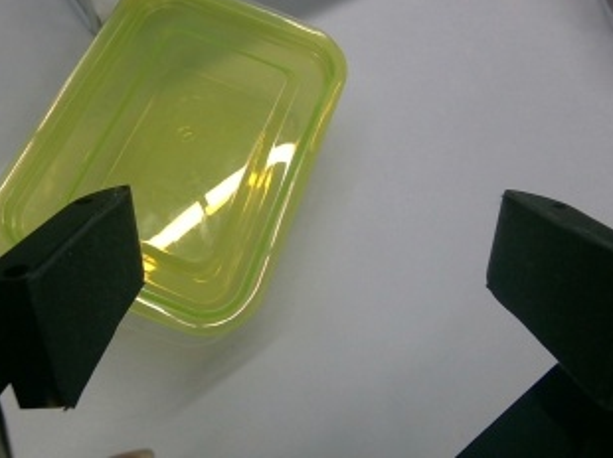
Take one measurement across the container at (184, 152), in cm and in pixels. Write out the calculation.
Actual size ≈ 10.8 cm
Edge pixels: (56, 99), (298, 202)
Size in the image = √((298 - 56)² + (202 - 99)²) = 263 px
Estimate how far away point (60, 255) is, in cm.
7.3
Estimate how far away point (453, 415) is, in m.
0.205
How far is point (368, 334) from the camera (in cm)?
21.2
